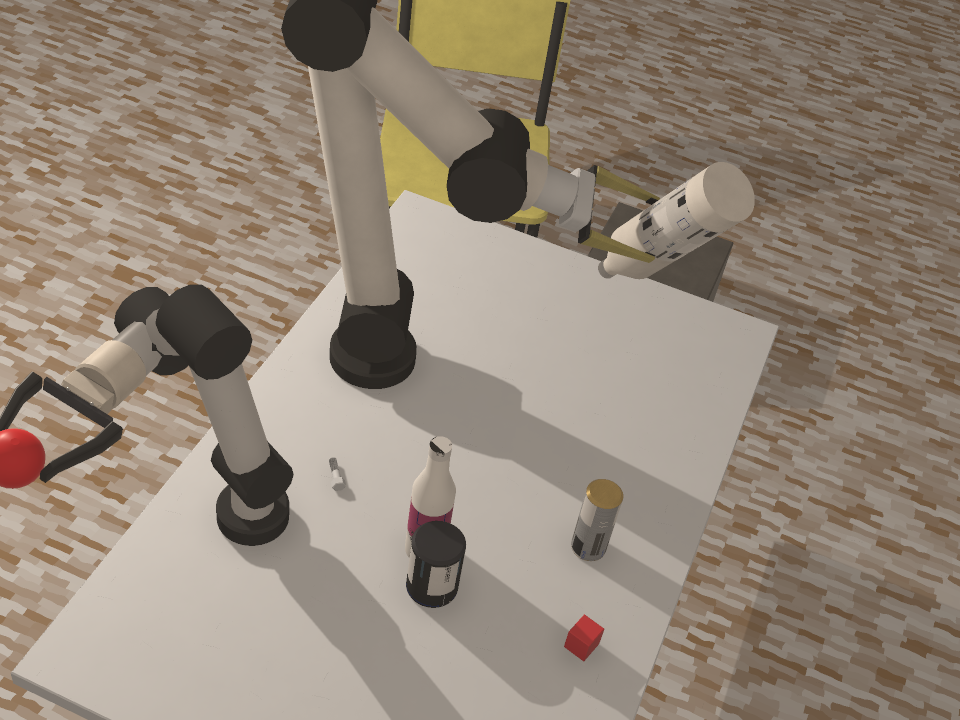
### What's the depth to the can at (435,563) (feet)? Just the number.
5.4

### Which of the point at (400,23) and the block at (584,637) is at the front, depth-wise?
block at (584,637)

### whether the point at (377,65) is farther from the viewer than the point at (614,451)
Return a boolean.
False

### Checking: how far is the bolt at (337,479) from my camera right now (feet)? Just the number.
6.0

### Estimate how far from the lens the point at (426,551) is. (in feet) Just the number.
5.4

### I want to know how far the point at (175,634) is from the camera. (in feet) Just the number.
5.4

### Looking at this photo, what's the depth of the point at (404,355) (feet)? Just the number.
6.6

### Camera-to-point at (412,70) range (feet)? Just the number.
5.2

